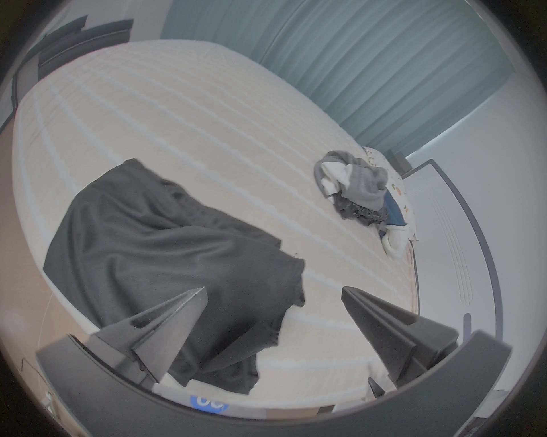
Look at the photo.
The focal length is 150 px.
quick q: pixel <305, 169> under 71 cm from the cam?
yes
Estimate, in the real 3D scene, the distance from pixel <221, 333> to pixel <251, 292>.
approx. 6.1 cm
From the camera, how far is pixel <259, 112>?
approx. 40.2 cm
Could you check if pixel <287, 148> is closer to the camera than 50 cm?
yes
